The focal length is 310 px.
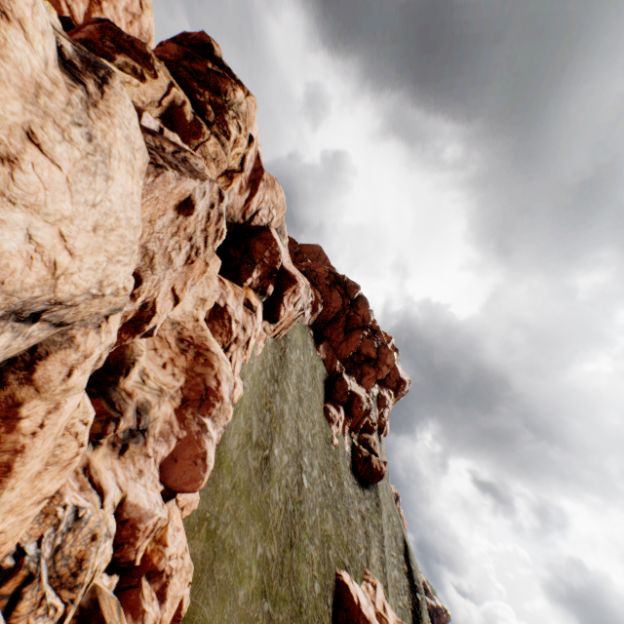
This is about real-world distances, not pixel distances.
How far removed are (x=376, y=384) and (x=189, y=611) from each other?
59188 mm

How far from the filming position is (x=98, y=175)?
299 cm

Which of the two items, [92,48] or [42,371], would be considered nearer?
[42,371]

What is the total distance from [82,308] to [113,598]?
1083 centimetres

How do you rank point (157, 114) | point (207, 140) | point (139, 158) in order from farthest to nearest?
point (207, 140) > point (157, 114) > point (139, 158)

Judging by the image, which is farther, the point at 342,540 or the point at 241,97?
the point at 342,540

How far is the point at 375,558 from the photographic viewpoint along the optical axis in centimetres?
4184

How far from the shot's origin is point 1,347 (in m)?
2.86

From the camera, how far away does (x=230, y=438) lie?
20.5 metres

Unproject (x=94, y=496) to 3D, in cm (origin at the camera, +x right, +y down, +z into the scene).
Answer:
(-630, 534, 902)

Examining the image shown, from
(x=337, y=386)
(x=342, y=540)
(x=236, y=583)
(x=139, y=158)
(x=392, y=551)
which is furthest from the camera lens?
(x=392, y=551)

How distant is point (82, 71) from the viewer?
2934mm

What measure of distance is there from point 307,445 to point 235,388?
19.0 meters

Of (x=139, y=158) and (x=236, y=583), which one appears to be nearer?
(x=139, y=158)

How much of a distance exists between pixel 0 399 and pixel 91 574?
318 inches

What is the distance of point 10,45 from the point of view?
7.06 ft

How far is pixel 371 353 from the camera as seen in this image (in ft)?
205

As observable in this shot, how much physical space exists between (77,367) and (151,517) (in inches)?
364

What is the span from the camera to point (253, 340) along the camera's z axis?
23.6m

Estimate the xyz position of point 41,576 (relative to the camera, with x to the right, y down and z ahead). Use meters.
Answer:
(-6.06, 5.93, 6.99)

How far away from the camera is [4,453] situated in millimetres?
3803

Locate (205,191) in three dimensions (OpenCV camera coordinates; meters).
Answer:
(-3.04, -3.43, 8.90)

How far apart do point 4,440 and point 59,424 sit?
24.6 inches
